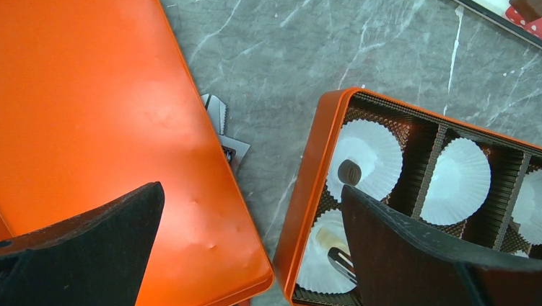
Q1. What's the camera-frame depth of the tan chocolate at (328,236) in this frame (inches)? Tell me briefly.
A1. The tan chocolate at (328,236) sits about 12.1 in away.

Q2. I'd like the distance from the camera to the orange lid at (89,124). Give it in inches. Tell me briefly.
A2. Roughly 10.4 in.

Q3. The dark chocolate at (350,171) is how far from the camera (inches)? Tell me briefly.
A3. The depth is 12.5 in.

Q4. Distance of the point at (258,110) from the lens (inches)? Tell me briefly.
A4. It's about 11.8 in away.

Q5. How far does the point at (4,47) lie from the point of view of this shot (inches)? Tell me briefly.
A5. The point at (4,47) sits about 9.7 in away.

